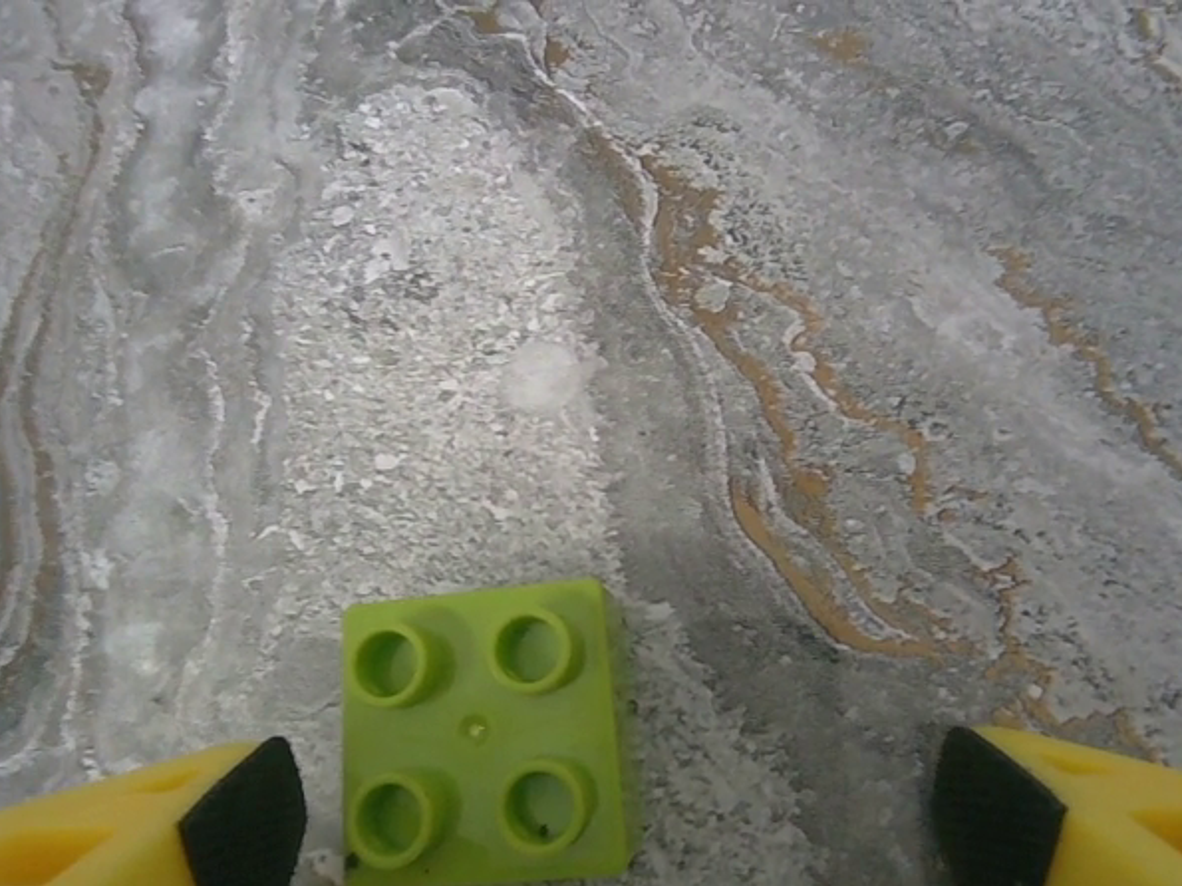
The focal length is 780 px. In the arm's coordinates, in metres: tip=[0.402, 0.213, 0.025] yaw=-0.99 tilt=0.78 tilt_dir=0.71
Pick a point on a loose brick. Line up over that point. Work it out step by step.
Loose brick: pixel (483, 730)
Spot straight below the gripper: (617, 771)
Error right in the picture ≈ -0.013 m
Error up in the picture ≈ 0.005 m
Picture right, in the arm's axes = (cos(yaw), sin(yaw)) = (cos(-0.99), sin(-0.99)) = (0.549, -0.836)
Picture up, in the arm's axes = (-sin(yaw), cos(yaw)) = (0.836, 0.549)
Move = error right * picture right + error up * picture up = -0.013 * (0.549, -0.836) + 0.005 * (0.836, 0.549) = (-0.003, 0.014) m
Goal = tip + move = (0.402, 0.213) + (-0.003, 0.014) = (0.399, 0.227) m
Distance to move = sqrt((-0.003)^2 + 0.014^2) = 0.014 m
Lined up before moving (within 0.02 m)? 0.014 < 0.02, so yes
